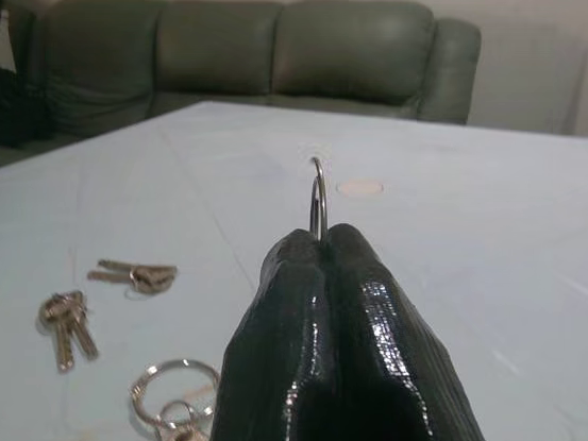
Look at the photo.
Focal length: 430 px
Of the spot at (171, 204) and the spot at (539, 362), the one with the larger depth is the spot at (171, 204).
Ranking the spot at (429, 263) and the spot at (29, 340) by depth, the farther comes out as the spot at (429, 263).
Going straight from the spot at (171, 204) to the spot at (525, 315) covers 11.5 in.
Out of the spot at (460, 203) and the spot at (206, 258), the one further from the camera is the spot at (460, 203).
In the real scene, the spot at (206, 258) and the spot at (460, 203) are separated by 10.2 in, point to point.
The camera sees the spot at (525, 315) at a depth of 10.4 in.
